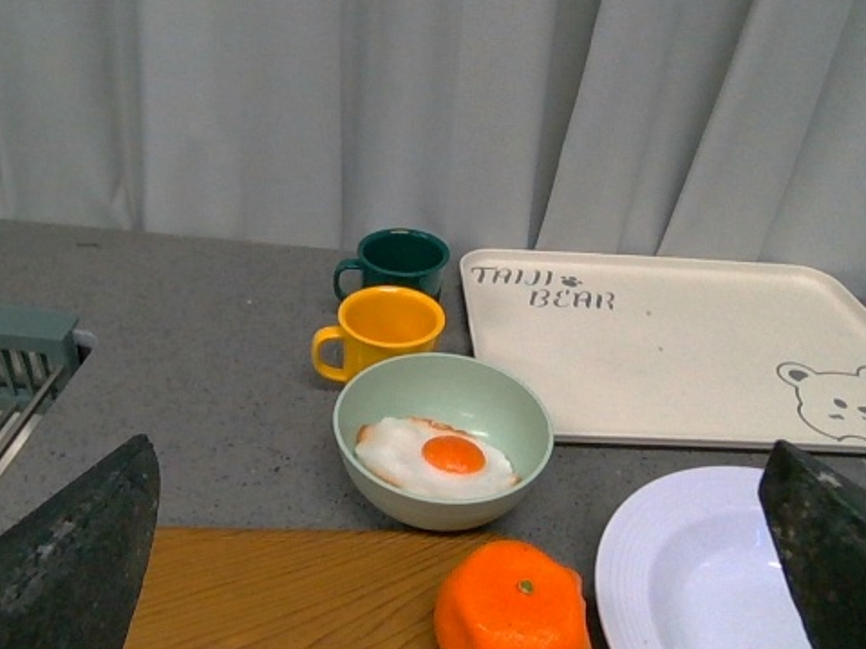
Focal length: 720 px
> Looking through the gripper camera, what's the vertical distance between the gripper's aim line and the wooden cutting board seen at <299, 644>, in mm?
250 mm down
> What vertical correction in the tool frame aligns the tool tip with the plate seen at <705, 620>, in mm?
270 mm down
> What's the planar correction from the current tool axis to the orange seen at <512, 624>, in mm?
45 mm to the right / 205 mm down
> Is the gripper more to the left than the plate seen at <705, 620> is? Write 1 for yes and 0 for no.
1
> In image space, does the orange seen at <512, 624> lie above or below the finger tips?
below
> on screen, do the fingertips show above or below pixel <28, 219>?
below
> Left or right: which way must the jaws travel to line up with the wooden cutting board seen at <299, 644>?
left
